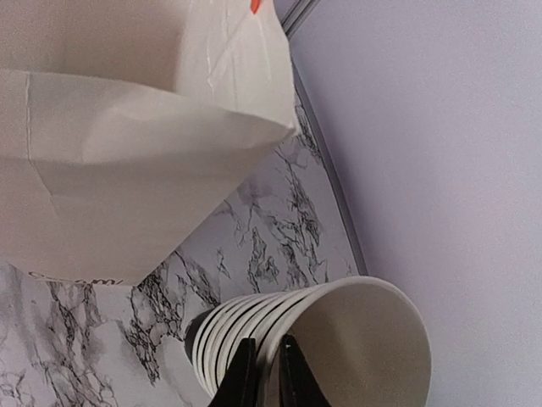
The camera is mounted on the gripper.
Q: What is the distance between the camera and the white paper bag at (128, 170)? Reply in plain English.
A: In this image, the depth of the white paper bag at (128, 170) is roughly 6.4 cm.
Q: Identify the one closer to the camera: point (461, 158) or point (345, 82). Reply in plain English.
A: Checking point (461, 158) against point (345, 82), the one with less depth is point (461, 158).
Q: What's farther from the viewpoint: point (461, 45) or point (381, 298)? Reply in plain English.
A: Between point (461, 45) and point (381, 298), the greater distance from the camera belongs to point (461, 45).
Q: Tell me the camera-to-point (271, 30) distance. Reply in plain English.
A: Along the camera's viewing axis, point (271, 30) is 8.2 cm out.
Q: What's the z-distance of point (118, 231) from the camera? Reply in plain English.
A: The distance from the camera to point (118, 231) is 10.6 cm.
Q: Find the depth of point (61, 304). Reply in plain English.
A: In this image, the depth of point (61, 304) is roughly 22.5 cm.
